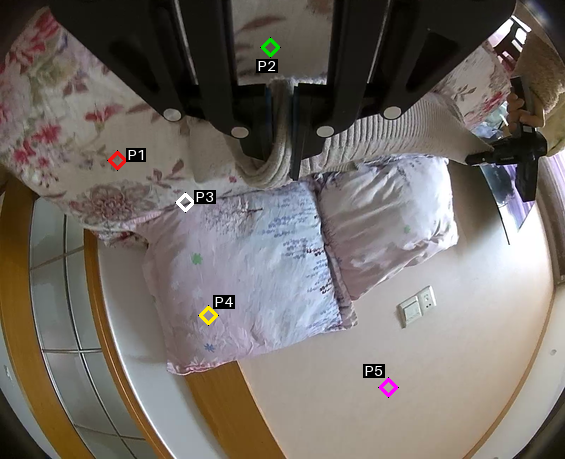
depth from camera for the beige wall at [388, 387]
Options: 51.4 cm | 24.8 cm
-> 51.4 cm
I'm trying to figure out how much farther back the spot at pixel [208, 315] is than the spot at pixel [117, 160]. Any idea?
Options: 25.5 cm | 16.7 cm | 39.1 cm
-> 16.7 cm
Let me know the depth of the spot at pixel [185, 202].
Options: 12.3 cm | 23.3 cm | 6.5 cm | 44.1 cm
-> 44.1 cm
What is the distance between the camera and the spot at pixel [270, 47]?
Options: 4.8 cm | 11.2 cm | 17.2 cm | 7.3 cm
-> 17.2 cm
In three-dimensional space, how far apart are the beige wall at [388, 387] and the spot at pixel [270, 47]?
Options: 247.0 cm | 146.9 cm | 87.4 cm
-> 87.4 cm
